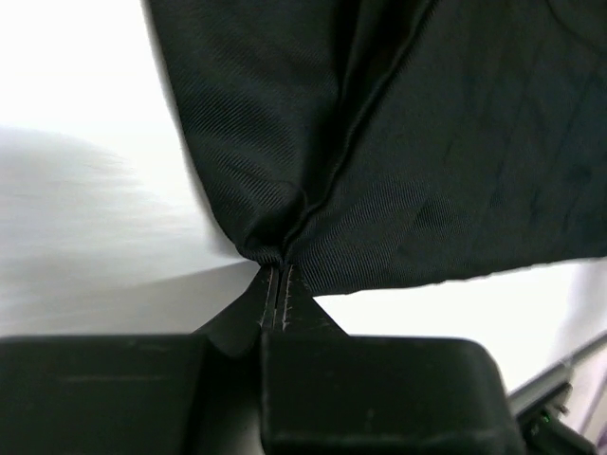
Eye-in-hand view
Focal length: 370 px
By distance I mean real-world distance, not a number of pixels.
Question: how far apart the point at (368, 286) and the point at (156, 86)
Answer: roughly 13.3 centimetres

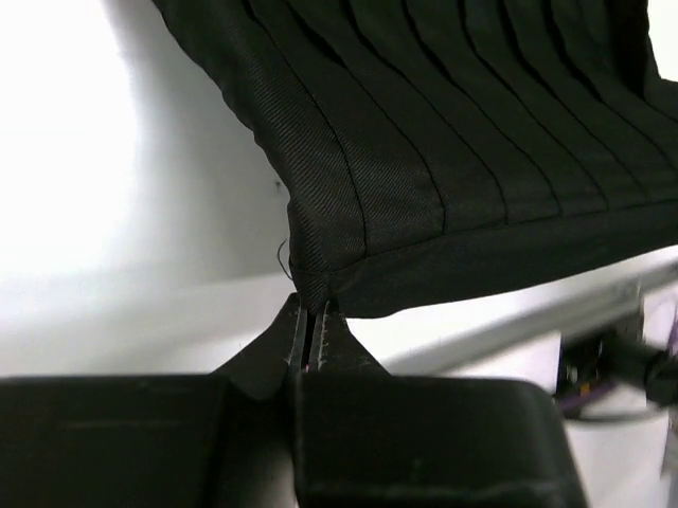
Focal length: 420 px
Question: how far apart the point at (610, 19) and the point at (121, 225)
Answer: roughly 45.5 centimetres

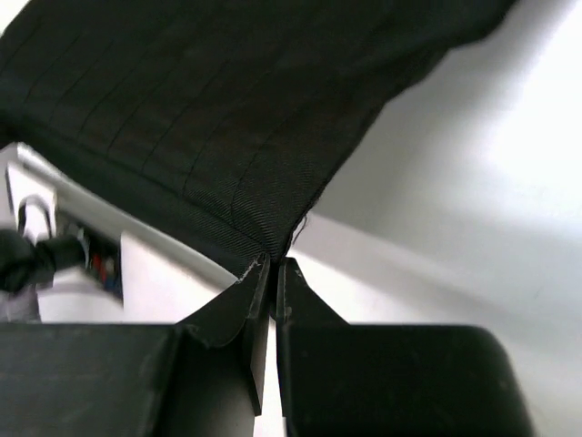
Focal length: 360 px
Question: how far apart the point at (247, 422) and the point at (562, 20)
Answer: roughly 24.3 centimetres

